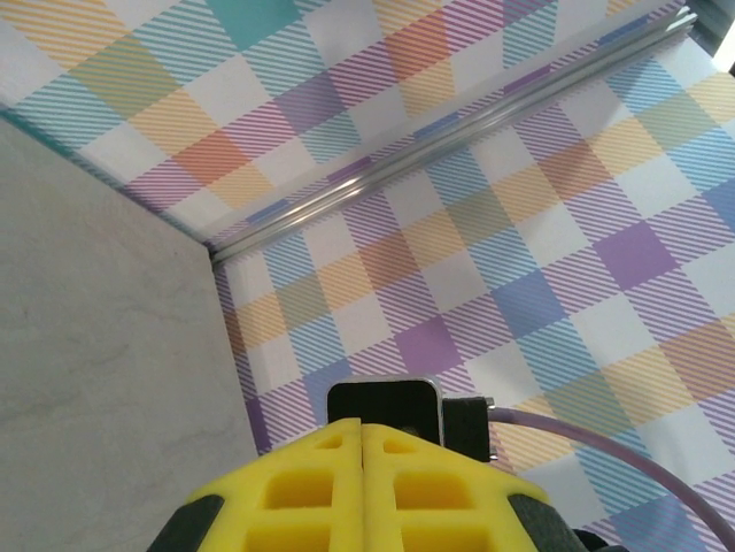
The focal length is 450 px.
Looking at the spot at pixel (146, 454) and the spot at pixel (386, 215), the one further back is the spot at pixel (386, 215).
From the viewpoint of this photo, the spot at pixel (369, 33) is 0.606 m away.
The z-distance from the camera to the spot at pixel (457, 472) is 0.071 m.
Measured from the camera, the spot at pixel (265, 222) sits behind the spot at pixel (332, 82) by 0.223 m.
The spot at pixel (718, 331) lies at roughly 0.629 m from the camera.
distance from the spot at pixel (146, 454) to the spot at pixel (265, 222) is roughly 0.502 m
Taking depth into account, the spot at pixel (386, 215) and the spot at pixel (332, 82) are 0.270 m apart.
